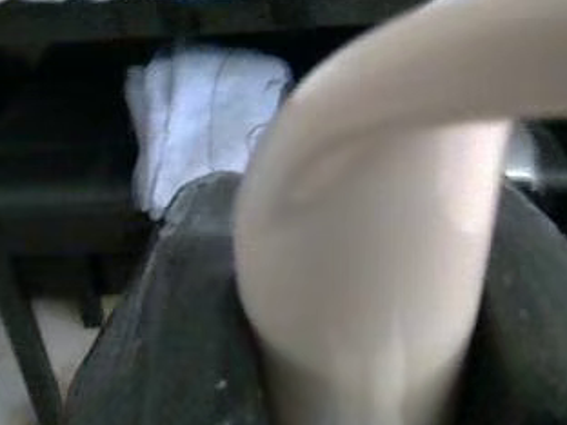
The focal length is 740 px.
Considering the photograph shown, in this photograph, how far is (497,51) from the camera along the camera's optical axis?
0.212ft

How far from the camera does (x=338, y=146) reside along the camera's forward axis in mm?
69

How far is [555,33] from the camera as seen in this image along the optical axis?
61 millimetres

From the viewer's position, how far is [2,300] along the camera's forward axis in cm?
87.4

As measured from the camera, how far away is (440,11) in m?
0.069

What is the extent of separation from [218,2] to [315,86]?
0.673 meters

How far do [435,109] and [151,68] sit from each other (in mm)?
757

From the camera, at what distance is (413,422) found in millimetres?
69

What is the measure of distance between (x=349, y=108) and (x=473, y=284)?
20 mm

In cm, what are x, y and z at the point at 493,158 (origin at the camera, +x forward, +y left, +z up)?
(7.1, -2.0, 0.5)

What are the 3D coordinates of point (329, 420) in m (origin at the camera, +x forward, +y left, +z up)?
(0.068, -0.004, -0.019)

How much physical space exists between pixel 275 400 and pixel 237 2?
26.98 inches

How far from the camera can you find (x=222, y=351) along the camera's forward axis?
0.060 meters

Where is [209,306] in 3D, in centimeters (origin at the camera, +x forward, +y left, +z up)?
(6.4, 0.6, -0.8)

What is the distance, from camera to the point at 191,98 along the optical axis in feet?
2.527

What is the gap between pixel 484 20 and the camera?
0.065 m
